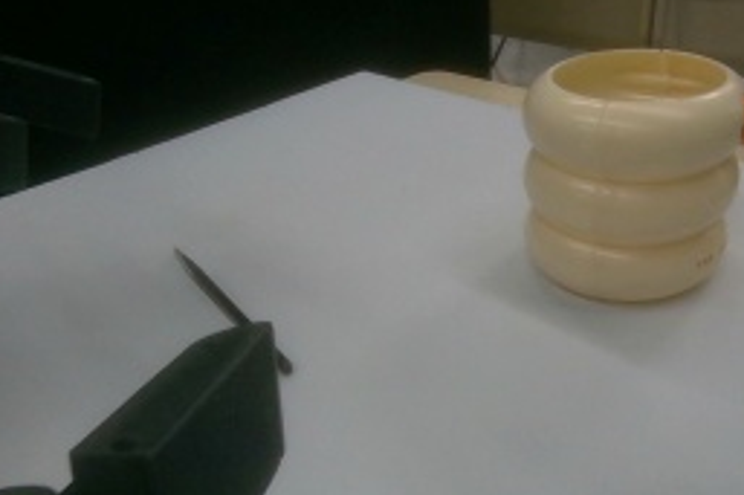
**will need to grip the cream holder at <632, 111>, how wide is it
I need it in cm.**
9.5 centimeters

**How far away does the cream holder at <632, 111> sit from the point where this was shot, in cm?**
25.4 centimeters

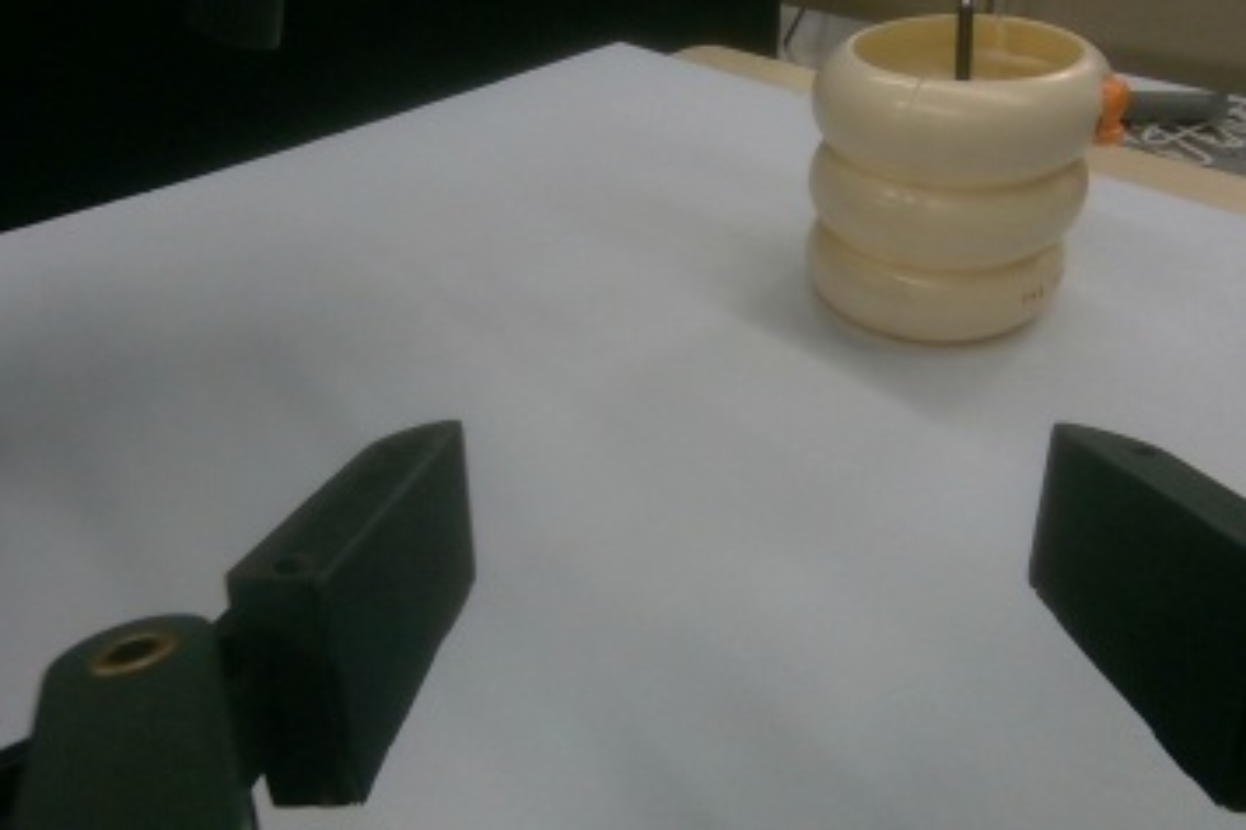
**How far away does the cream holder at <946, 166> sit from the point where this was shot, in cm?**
24.5 centimeters

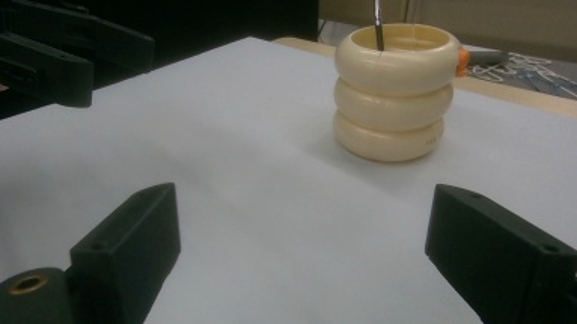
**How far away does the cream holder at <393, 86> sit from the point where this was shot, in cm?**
24.8 centimeters

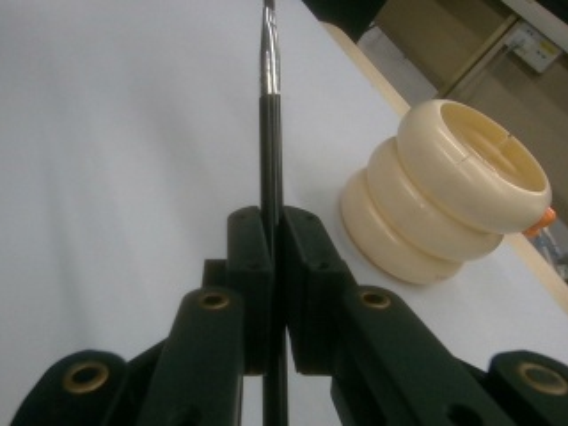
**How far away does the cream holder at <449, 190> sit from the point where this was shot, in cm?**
21.7 centimeters

